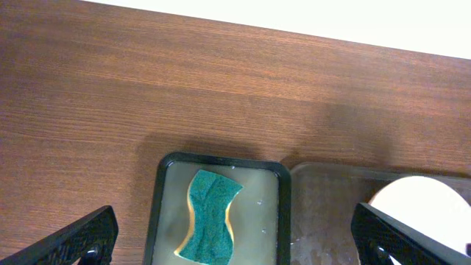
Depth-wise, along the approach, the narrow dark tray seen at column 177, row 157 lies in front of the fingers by 9.0 inches.
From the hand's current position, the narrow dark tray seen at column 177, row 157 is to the left.
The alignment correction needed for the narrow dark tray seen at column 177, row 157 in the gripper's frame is 3.4 inches to the left and 4.5 inches down.
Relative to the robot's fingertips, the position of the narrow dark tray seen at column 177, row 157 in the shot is higher.
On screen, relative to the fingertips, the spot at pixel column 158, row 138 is higher.
